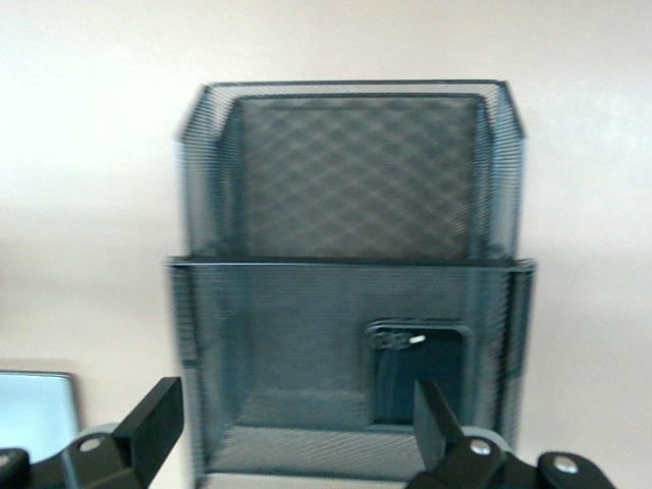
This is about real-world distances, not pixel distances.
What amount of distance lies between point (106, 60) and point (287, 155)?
21.1 cm

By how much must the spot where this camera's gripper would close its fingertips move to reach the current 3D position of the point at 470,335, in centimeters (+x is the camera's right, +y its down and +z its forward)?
(11.2, 0.5, 11.8)

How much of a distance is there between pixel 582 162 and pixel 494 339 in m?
0.213

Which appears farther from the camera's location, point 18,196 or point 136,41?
point 18,196

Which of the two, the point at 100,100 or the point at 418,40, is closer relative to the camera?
the point at 418,40

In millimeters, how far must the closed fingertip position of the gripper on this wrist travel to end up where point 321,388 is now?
284

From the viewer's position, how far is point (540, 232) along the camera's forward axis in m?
0.402

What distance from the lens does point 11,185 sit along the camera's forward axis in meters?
0.434

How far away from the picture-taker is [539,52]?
0.370 metres

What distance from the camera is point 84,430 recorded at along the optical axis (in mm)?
488

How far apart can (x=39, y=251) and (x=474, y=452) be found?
50.8 centimetres

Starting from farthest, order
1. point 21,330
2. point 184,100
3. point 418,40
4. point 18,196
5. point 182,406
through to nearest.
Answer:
point 21,330 → point 18,196 → point 184,100 → point 418,40 → point 182,406

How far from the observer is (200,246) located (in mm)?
317

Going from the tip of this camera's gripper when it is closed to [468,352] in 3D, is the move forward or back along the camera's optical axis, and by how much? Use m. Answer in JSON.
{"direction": "forward", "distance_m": 0.119}

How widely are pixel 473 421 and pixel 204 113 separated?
32.9cm

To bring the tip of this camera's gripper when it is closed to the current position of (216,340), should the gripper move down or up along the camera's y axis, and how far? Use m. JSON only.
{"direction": "down", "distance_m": 0.024}

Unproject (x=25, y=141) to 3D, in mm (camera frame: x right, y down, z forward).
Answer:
(-328, -114, 423)

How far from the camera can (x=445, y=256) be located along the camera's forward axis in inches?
16.09

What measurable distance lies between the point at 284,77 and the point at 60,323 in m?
0.384

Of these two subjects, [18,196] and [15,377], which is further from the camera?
[15,377]

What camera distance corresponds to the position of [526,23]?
36.7 cm

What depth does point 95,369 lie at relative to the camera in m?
0.471

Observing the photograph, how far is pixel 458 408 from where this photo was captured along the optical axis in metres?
0.291

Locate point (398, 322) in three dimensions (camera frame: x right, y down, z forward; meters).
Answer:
(0.051, 0.055, 0.286)

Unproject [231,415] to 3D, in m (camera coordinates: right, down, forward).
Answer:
(-0.097, 0.169, 0.393)

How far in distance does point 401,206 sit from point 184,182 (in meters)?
0.212

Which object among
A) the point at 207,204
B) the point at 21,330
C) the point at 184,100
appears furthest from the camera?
the point at 21,330
